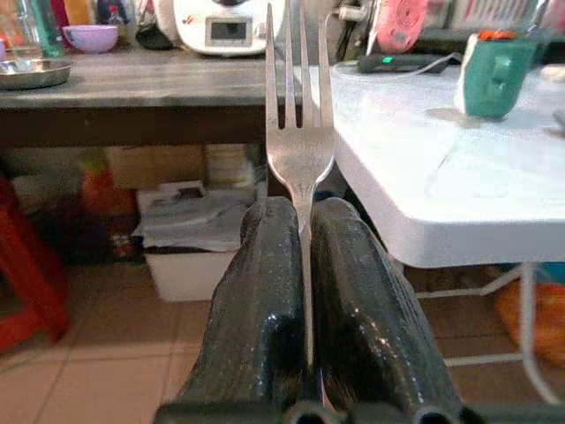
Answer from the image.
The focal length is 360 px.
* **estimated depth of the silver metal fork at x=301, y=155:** 11.6 cm
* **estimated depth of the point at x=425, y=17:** 82.9 cm
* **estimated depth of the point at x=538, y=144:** 39.8 cm
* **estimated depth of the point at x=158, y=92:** 58.3 cm
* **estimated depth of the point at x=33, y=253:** 95.1 cm
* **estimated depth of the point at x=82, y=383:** 89.6 cm
